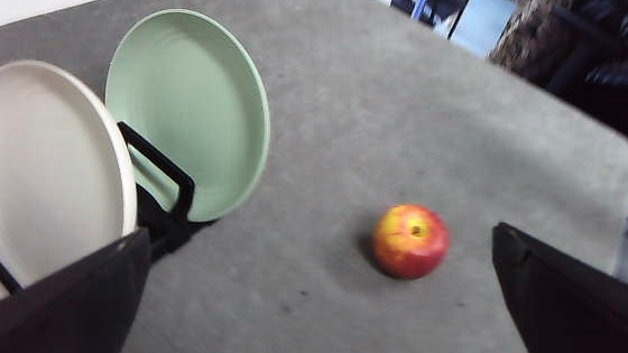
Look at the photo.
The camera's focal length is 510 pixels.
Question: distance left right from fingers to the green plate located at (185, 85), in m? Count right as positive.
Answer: -0.135

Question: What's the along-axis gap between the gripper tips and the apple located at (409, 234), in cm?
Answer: 32.0

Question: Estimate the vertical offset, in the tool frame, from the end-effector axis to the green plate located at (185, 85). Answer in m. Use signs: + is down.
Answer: 0.054

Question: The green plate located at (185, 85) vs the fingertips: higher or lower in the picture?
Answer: higher

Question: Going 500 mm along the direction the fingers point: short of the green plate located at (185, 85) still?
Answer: no

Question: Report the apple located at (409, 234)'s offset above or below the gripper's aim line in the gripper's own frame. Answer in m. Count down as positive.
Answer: 0.190

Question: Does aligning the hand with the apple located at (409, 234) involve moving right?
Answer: yes

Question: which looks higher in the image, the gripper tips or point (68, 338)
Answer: the gripper tips

